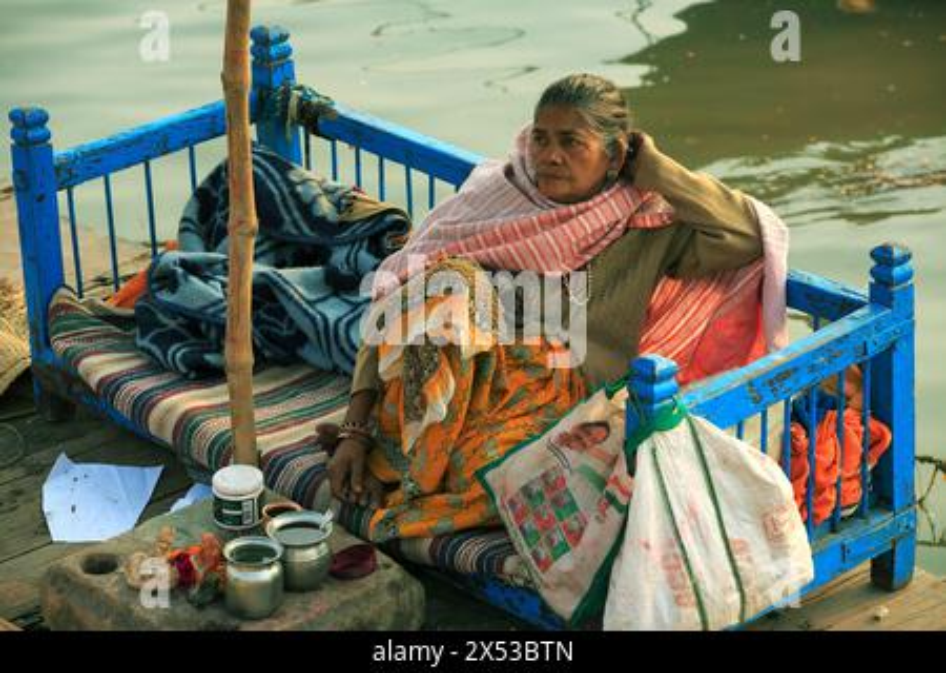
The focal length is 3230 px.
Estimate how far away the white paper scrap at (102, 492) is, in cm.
746.0
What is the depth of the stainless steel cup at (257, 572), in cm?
601.0
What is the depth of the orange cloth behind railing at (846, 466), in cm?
663.0
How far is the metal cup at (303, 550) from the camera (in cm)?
614.9
